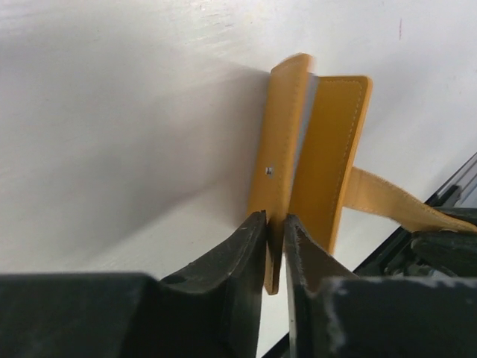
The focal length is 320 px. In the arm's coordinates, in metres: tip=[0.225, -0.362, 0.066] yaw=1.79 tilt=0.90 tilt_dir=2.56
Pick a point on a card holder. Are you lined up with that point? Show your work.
Card holder: pixel (279, 156)
Where the gripper would land if lowered straight down: (212, 187)
Offset right in the image ≈ 0.005 m
Offset up in the image ≈ 0.028 m
Image right, in the arm's axes = (cos(yaw), sin(yaw)) = (cos(1.79), sin(1.79)) = (-0.217, 0.976)
Image up, in the arm's axes = (-sin(yaw), cos(yaw)) = (-0.976, -0.217)
Move = offset right × image right + offset up × image up = 0.005 × (-0.217, 0.976) + 0.028 × (-0.976, -0.217) = (-0.028, -0.001) m
Goal = tip + move = (0.225, -0.362) + (-0.028, -0.001) = (0.197, -0.363) m
Distance to move = √((-0.028)² + (-0.001)²) = 0.028 m
Lined up (within 0.02 m)? 0.028 ≥ 0.02, so no
